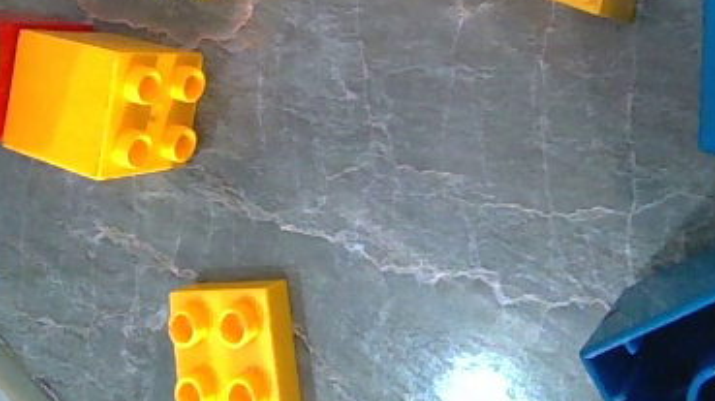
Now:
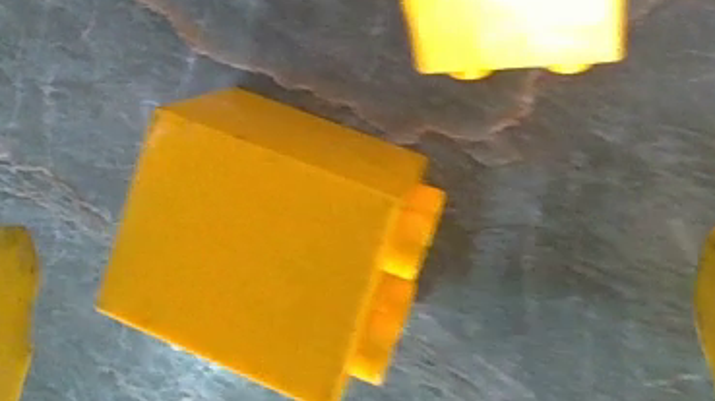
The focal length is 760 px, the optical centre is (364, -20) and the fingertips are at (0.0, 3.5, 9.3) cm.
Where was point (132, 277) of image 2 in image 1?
[15, 124]
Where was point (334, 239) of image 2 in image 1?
[93, 80]
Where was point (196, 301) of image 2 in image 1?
[40, 129]
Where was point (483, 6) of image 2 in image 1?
out of view
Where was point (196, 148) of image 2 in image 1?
[37, 45]
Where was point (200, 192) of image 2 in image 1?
[39, 69]
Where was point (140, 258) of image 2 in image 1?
[18, 112]
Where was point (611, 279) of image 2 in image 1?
[303, 113]
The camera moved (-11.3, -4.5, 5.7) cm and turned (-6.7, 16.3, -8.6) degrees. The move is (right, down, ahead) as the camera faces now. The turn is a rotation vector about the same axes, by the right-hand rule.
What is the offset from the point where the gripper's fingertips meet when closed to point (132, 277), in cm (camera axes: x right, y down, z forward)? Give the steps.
Match in image 1: (15, 124)
Lens distortion: small
Corrected for the turn = (15, 124) rotated by (6.7, -16.3, 8.6) degrees = (-304, -29)
Parallax in x = -304 − 132 = -436 px
Pixels from centre = -304 − 364 = -668 px
Depth = (focal length × move right − pixels from centre × move ahead) ÷ parallax = (760 × (-11.3) − (-668) × 5.7) ÷ (-436) = (-8588 − (-3807.6)) ÷ (-436) = -4780.4 ÷ (-436) = 11.0 cm
Right of the camera = (x − centre x) × depth ÷ focal length = (132 − 364) × 11.0 ÷ 760 = -3.4 cm
Down from the camera = (y − centre y) × depth ÷ focal length = (277 − (-20)) × 11.0 ÷ 760 = 4.3 cm
Offset = (right, down, depth) − fingertips = (-3.4, 4.3, 11.0) − (0.0, 3.5, 9.3) = (-3.4, 0.8, 1.7) cm
Between the fingers? maybe
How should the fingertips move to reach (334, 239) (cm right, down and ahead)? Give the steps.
Match in image 1: (93, 80)
Lens distortion: small
Corrected for the turn = (93, 80) rotated by (6.7, -16.3, 8.6) degrees = (-191, -67)
Parallax in x = -191 − 334 = -525 px
Pixels from centre = -191 − 364 = -555 px
Depth = (focal length × move right − pixels from centre × move ahead) ÷ parallax = (760 × (-11.3) − (-555) × 5.7) ÷ (-525) = (-8588 − (-3163.5)) ÷ (-525) = -5424.5 ÷ (-525) = 10.3 cm
Right of the camera = (x − centre x) × depth ÷ focal length = (334 − 364) × 10.3 ÷ 760 = -0.4 cm
Down from the camera = (y − centre y) × depth ÷ focal length = (239 − (-20)) × 10.3 ÷ 760 = 3.5 cm
Offset = (right, down, depth) − fingertips = (-0.4, 3.5, 10.3) − (0.0, 3.5, 9.3) = (-0.4, 0.0, 1.0) cm
Between the fingers? maybe
